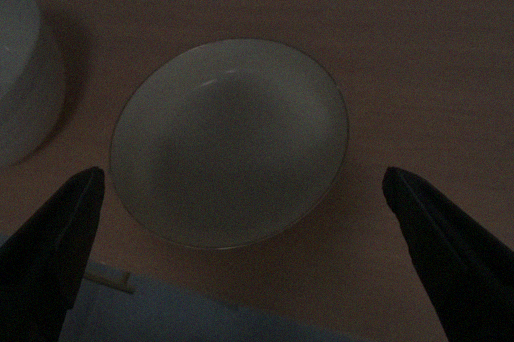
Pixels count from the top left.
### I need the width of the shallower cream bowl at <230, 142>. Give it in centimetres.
15.3

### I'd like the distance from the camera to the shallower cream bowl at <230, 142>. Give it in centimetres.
24.4

